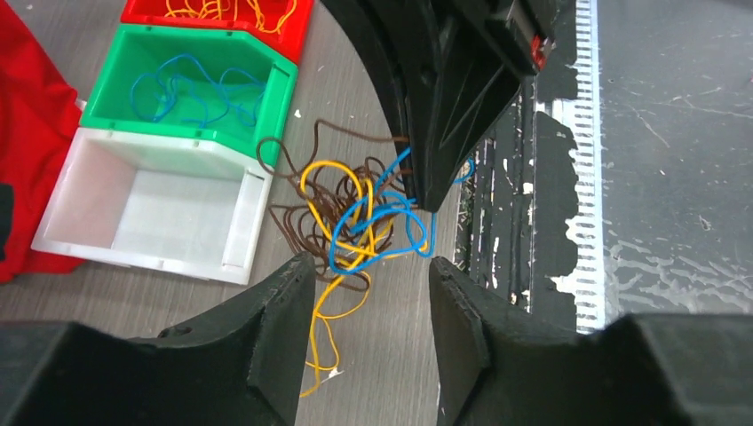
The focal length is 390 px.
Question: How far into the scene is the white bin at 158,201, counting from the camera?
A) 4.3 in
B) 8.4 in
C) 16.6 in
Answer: C)

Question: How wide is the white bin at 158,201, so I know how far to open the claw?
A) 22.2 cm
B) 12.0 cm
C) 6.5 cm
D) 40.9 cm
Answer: B)

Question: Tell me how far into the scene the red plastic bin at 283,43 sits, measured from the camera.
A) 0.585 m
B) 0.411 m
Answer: B)

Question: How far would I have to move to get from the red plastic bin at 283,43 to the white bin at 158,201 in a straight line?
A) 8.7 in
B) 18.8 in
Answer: A)

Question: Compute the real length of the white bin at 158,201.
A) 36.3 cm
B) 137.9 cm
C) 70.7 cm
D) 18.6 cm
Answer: D)

